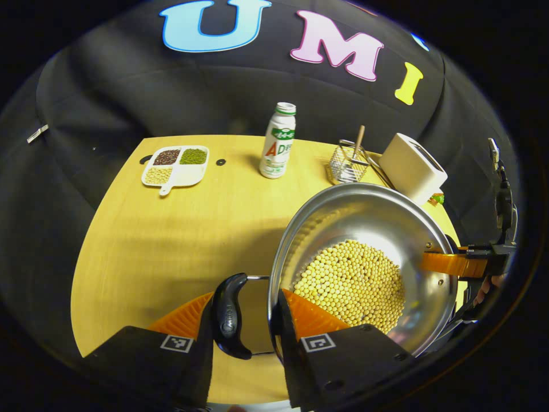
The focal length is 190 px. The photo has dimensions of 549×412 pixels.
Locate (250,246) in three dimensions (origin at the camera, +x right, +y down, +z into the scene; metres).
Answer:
(-0.044, 0.086, 0.328)

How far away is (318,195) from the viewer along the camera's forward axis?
0.18 m

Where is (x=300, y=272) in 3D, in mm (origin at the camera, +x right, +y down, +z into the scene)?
(33, 87, 202)

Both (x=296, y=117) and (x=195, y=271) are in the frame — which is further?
(x=296, y=117)

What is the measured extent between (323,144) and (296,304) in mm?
650

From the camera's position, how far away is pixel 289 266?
0.597 ft

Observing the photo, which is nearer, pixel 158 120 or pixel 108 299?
pixel 108 299

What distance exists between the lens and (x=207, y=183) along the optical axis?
16.15 inches

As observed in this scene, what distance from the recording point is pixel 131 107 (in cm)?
37.7

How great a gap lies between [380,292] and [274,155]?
364mm

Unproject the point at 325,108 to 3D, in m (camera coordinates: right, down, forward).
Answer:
(0.202, -0.399, 0.565)

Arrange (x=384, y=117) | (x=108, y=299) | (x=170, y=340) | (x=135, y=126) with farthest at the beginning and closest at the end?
(x=384, y=117)
(x=135, y=126)
(x=108, y=299)
(x=170, y=340)

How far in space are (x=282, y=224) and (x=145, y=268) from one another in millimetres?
286

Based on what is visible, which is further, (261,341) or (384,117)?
(384,117)

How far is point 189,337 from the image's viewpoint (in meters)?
0.06

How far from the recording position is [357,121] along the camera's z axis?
0.63 m

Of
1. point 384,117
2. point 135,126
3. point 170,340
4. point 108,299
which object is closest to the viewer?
point 170,340

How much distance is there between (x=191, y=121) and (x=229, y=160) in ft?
0.80

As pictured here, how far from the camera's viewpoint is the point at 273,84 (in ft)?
1.54

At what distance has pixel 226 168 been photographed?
458 millimetres

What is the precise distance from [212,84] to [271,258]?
0.58 m

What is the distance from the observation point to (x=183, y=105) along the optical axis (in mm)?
455

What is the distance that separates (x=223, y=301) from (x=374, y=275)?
0.22m
